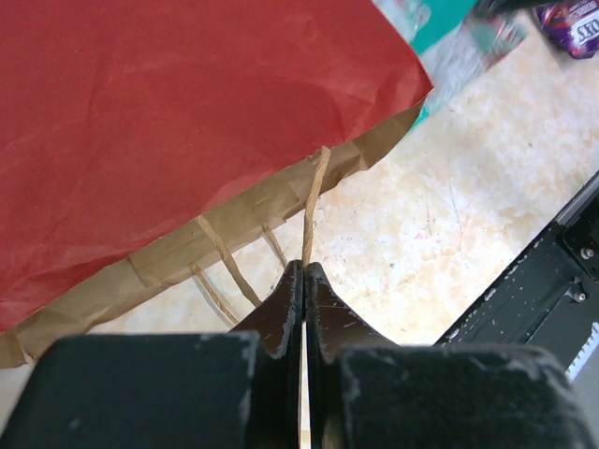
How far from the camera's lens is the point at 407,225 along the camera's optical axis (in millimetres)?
378

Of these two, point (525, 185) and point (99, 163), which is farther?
point (525, 185)

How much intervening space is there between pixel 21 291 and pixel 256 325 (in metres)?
0.131

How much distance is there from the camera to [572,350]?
1.291ft

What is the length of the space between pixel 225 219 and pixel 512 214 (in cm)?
33.0

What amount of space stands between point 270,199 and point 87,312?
0.170 metres

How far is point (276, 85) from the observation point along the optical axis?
0.215m

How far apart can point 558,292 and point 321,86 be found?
0.371 metres

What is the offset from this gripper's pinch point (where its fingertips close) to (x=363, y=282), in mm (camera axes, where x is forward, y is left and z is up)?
(200, -56, -36)

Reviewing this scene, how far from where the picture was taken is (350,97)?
230 millimetres

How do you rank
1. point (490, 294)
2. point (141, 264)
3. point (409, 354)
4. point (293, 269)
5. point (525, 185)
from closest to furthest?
point (409, 354)
point (293, 269)
point (141, 264)
point (490, 294)
point (525, 185)

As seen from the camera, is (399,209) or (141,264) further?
(399,209)

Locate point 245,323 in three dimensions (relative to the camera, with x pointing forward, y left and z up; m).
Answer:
(0.087, 0.014, -0.023)

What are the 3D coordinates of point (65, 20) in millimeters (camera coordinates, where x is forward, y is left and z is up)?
(189, 125, 107)

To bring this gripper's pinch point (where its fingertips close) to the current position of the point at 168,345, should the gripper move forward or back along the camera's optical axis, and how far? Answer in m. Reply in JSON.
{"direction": "back", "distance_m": 0.115}

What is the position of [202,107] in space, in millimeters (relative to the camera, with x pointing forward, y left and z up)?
(197, 55, 64)

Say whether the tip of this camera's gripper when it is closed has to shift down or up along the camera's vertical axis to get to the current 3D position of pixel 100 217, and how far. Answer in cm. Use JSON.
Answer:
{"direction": "up", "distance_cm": 2.3}

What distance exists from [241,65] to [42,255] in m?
0.142

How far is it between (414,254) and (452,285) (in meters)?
0.053

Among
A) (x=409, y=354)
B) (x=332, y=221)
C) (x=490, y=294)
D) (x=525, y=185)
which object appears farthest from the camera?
(x=525, y=185)

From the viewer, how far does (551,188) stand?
0.452 meters

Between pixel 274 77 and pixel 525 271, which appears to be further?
pixel 525 271

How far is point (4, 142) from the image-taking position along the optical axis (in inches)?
6.46

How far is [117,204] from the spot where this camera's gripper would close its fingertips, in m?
0.096

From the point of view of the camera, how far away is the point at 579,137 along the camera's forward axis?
49.1 centimetres

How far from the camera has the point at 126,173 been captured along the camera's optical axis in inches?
6.92

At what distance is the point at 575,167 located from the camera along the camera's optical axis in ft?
1.554
